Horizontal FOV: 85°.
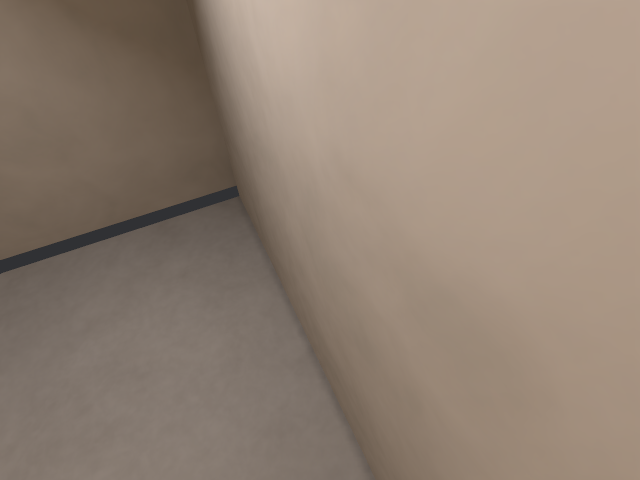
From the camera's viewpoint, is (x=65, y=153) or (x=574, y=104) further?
(x=65, y=153)

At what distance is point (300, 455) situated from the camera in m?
1.523

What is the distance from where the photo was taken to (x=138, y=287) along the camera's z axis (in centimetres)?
208.8

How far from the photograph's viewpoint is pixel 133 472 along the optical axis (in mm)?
1495

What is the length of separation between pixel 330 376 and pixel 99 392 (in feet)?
3.753

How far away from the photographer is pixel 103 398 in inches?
66.53

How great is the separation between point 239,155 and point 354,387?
1246mm

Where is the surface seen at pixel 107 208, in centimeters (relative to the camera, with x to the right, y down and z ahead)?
(-141.5, -21.0, 231.3)

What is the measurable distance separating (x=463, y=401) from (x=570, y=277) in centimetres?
31.5

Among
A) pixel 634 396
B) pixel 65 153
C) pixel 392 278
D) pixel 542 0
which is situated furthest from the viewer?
pixel 65 153

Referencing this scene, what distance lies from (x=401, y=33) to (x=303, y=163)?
19.14 inches

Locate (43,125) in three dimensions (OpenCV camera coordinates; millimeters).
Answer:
(-1449, -600, 1820)

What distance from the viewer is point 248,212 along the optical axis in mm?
2398

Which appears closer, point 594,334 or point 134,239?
point 594,334

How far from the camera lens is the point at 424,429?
70.7 centimetres

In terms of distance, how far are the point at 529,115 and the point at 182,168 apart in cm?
238.5

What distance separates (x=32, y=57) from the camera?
1.611 metres

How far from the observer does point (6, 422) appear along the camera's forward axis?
64.20 inches

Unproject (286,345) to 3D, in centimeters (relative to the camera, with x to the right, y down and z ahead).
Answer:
(-17.8, 55.9, 184.1)

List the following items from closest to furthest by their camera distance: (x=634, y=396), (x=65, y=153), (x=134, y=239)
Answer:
(x=634, y=396), (x=65, y=153), (x=134, y=239)

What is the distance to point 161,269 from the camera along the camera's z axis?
216.9 cm

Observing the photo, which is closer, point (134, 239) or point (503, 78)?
point (503, 78)

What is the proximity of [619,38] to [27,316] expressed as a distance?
261.9cm
